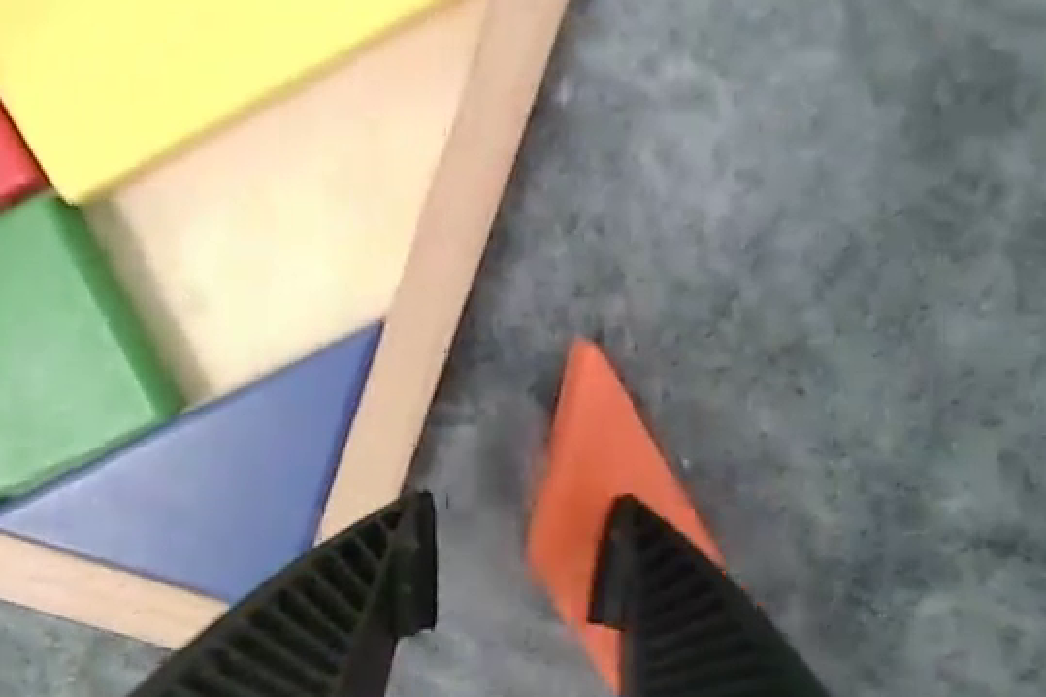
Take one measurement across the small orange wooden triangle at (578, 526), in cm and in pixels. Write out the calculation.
True span ≈ 2.6 cm
Opposite edges: (526, 557), (673, 471)
Span in pixels = √((673 − 526)² + (557 − 471)²) = 170 px
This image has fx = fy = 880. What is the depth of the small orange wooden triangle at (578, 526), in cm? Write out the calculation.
Distance from the camera = focal length × true span ÷ span in pixels = 880 × 2.6 ÷ 170 = 13.5 cm
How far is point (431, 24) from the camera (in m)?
0.129
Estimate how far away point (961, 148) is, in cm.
13.5
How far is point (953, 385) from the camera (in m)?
0.142
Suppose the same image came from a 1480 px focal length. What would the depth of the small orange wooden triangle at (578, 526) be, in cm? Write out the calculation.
Distance from the camera = focal length × true span ÷ span in pixels = 1480 × 2.6 ÷ 170 = 22.6 cm
